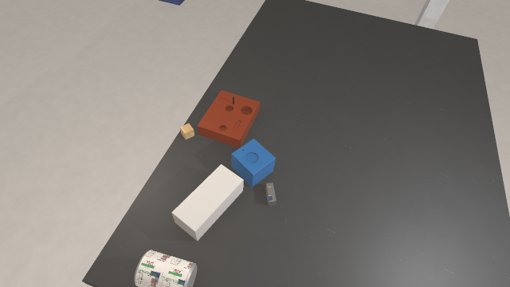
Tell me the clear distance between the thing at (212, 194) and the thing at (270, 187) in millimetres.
61 mm.
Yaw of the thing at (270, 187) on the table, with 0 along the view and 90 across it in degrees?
11 deg.
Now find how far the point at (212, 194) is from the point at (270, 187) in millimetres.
155 mm.
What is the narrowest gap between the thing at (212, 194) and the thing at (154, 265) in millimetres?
59 mm.
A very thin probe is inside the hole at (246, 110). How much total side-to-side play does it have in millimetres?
36 mm.
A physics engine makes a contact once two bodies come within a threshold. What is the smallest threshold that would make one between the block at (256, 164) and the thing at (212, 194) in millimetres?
25 mm.
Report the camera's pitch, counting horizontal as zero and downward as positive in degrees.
52 deg.
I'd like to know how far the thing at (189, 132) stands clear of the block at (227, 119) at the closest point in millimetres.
12 mm.
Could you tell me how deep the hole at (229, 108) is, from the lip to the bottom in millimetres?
15 mm.
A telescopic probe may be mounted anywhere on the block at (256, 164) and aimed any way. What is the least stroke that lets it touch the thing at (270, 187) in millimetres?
24 mm.
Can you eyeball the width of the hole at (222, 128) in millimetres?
24 mm.
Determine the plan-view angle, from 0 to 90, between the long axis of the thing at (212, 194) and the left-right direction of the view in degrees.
53 deg.
